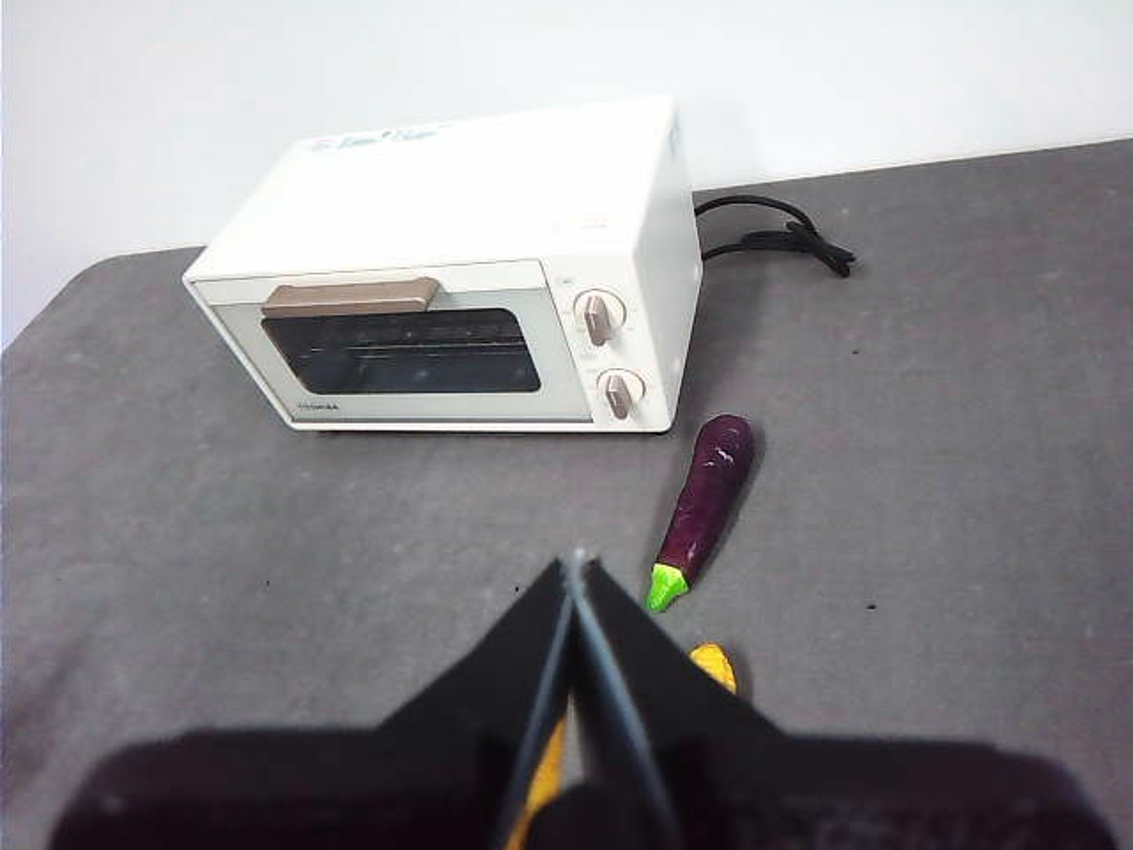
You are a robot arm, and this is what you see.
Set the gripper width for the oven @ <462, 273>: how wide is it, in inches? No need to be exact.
Looks like 10 inches.

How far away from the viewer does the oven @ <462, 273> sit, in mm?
Around 552 millimetres.

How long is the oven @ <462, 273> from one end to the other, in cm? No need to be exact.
41 centimetres.

